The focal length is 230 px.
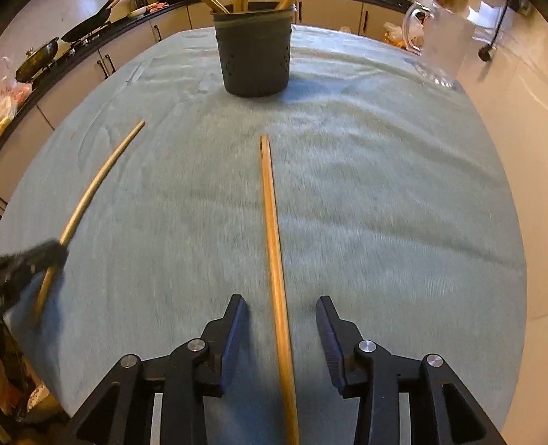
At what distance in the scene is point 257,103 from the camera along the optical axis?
21.2cm

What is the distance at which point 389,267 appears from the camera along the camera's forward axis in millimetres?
130

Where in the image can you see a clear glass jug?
(441, 46)

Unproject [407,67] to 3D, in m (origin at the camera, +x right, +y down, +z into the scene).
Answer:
(0.226, -0.276, 0.283)

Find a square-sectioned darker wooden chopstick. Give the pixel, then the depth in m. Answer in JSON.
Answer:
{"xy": [274, 245], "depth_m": 0.137}

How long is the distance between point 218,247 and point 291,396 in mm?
98

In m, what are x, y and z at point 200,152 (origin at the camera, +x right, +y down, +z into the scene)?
(-0.061, -0.059, 0.181)

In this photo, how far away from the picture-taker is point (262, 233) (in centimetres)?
14.4

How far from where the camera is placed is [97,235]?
0.149m

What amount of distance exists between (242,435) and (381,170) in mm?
206

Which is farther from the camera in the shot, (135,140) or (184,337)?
(135,140)

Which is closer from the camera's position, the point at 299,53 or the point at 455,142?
the point at 455,142

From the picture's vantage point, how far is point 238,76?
0.645 ft

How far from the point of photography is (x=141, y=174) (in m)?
0.175

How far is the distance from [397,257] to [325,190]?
0.067 m

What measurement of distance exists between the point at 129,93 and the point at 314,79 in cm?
26.9

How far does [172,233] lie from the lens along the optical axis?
147mm

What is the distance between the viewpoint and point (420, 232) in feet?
0.460

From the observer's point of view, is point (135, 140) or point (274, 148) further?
point (135, 140)
